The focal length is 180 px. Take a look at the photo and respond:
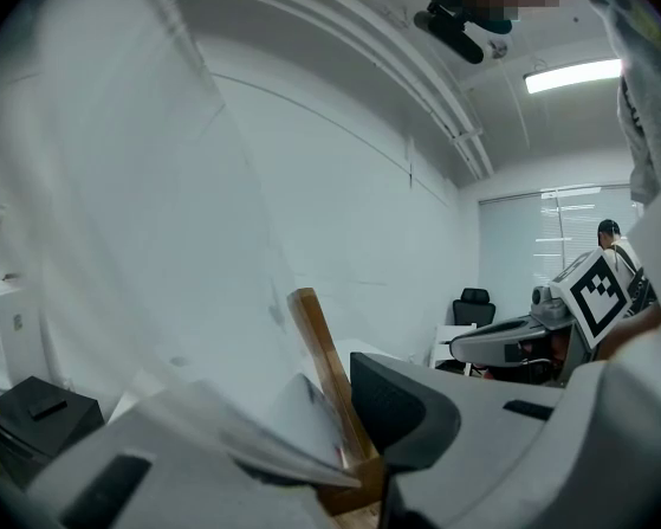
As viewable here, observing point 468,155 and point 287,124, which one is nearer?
point 287,124

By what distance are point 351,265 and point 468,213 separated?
2.265 m

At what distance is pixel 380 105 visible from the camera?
135.7cm

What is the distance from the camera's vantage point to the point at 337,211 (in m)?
1.057

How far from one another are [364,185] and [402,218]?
18.58 inches

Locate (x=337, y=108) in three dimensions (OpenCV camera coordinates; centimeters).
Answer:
(4.8, -115.1, 107.4)

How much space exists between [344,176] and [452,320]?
7.490ft

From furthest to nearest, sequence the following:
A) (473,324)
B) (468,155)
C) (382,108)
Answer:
1. (468,155)
2. (382,108)
3. (473,324)

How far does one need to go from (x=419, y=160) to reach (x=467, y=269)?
1.560 m

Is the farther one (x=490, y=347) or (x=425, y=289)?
(x=425, y=289)

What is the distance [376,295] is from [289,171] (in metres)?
0.974

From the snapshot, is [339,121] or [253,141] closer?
[253,141]

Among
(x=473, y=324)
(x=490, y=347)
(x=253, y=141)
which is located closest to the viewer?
(x=490, y=347)

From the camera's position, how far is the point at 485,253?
1.930 metres

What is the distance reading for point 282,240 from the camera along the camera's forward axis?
0.867m

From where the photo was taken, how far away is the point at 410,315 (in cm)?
148.9

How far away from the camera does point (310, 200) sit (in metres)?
0.957

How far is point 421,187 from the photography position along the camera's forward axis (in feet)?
5.385

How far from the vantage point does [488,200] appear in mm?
1941

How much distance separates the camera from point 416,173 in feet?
5.268

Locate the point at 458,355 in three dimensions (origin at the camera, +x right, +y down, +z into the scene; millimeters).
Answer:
(144, 103, 162)

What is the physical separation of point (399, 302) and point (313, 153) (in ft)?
4.103

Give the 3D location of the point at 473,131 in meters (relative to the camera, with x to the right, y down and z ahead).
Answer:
(1.477, -1.392, 1.302)
